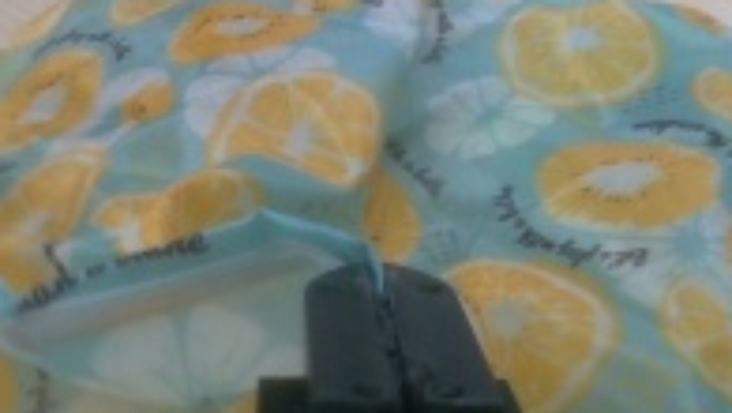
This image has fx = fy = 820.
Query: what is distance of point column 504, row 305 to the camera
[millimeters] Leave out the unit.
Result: 211
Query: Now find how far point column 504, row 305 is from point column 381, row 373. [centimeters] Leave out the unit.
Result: 13.4
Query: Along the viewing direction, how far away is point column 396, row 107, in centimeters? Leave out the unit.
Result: 26.1
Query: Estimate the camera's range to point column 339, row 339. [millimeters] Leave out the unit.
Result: 88
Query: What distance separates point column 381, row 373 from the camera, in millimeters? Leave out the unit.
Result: 82
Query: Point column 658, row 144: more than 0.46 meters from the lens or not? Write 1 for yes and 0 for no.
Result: 0
